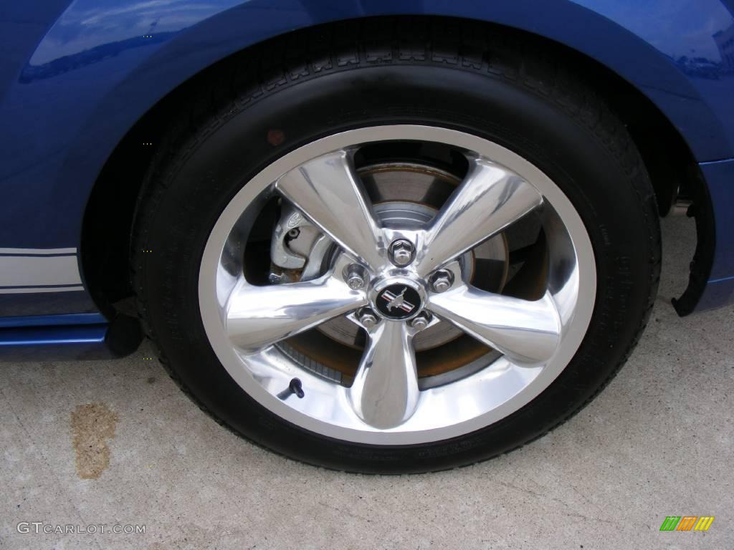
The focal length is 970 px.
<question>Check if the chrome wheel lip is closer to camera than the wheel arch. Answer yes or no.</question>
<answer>No.</answer>
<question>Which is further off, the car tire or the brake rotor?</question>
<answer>The brake rotor.</answer>
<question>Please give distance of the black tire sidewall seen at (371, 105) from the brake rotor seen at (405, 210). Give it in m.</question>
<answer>0.23 m.</answer>
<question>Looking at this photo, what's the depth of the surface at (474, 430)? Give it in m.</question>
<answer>1.34 m.</answer>
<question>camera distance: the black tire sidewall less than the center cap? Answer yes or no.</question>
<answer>Yes.</answer>
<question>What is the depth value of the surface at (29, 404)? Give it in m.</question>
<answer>1.50 m.</answer>
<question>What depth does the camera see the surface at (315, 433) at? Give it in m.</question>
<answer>1.34 m.</answer>
